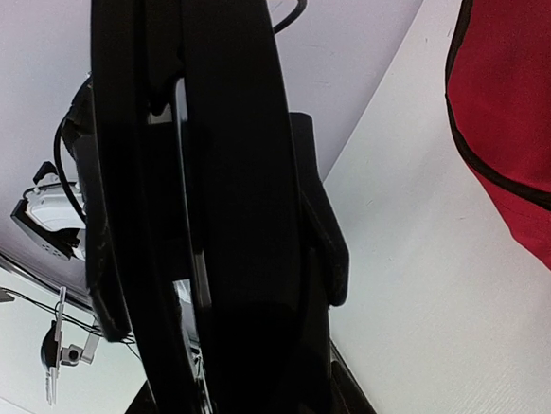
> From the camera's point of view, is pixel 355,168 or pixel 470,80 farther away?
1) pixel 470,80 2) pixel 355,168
2
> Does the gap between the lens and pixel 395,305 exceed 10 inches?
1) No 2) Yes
2
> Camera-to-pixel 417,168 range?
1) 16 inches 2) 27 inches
1
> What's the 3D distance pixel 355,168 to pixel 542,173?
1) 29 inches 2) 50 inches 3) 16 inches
3
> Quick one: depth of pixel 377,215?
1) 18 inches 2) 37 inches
1
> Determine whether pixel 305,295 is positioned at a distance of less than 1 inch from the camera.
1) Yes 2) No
2
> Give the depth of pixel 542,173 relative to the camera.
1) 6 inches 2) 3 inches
1
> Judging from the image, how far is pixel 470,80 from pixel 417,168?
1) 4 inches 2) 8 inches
2
